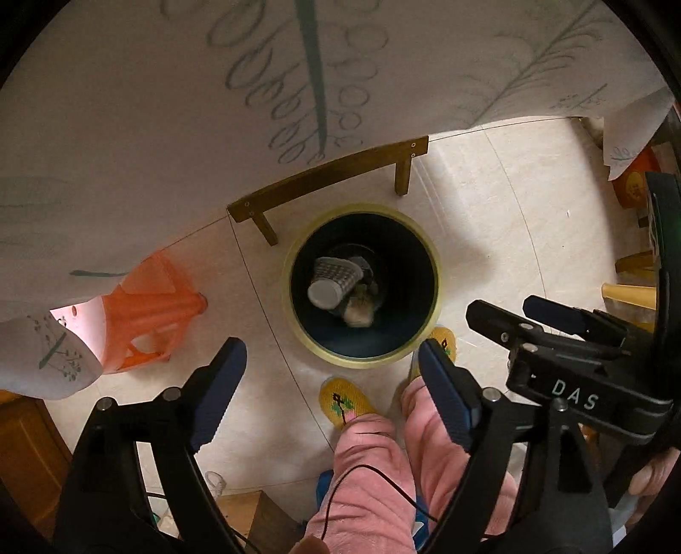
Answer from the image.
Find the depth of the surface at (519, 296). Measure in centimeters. 58.3 centimeters from the camera.
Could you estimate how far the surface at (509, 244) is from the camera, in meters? Maybe 0.587 meters.
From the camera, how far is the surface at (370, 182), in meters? Roughly 0.594 meters.
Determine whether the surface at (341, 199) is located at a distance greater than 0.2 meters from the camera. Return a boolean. true
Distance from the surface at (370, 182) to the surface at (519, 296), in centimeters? About 50.1 centimeters, straight-line.
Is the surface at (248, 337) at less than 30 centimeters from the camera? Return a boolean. false
